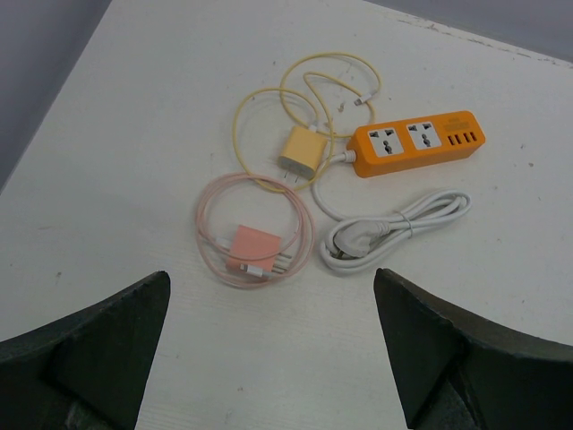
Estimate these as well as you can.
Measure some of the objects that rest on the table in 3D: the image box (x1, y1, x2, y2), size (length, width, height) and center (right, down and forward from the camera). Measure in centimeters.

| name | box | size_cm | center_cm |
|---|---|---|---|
| yellow charger | [278, 125, 328, 180] | [4.6, 4.1, 2.7] | [1.7, -6.4, 37.7] |
| orange power strip | [347, 111, 485, 177] | [16.0, 5.3, 3.1] | [14.7, -7.9, 40.1] |

